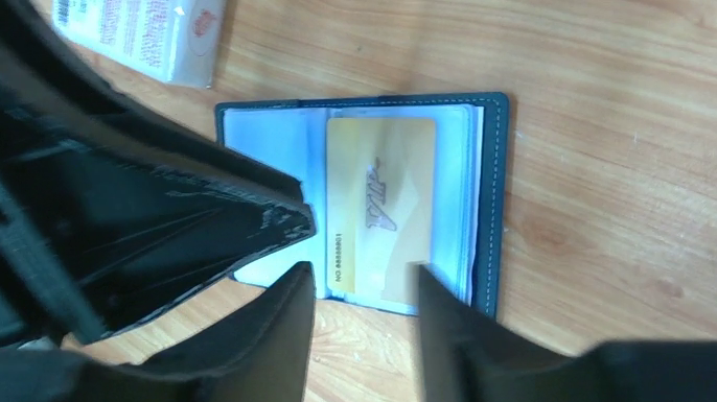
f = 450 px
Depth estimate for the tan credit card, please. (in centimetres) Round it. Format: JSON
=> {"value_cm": 20}
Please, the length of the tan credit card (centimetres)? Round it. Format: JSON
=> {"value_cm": 8}
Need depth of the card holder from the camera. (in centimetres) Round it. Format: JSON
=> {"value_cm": 23}
